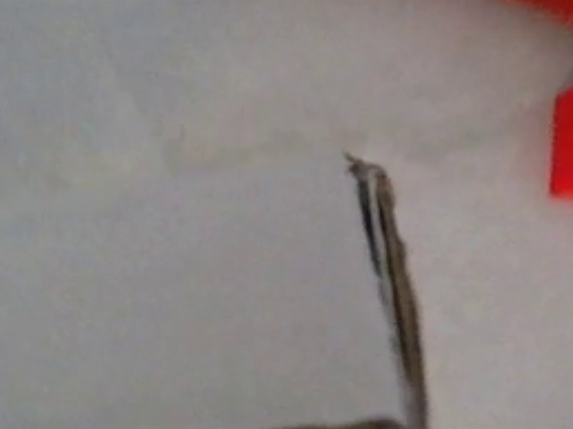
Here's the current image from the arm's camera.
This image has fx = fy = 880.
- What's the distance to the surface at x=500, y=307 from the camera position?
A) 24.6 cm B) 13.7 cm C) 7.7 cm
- A
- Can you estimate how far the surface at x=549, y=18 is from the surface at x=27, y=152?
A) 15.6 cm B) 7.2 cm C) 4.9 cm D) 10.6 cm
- A
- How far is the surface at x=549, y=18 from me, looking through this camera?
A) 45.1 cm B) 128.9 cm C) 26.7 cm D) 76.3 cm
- C
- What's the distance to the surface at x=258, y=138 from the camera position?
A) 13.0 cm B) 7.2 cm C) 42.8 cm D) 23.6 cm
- D
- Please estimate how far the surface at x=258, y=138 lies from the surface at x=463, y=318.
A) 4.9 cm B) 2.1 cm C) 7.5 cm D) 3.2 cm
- C
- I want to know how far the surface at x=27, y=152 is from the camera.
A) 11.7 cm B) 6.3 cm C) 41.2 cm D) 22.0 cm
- D
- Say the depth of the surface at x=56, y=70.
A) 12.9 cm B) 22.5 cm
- B
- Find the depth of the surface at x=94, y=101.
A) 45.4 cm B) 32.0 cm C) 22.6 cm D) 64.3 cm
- C
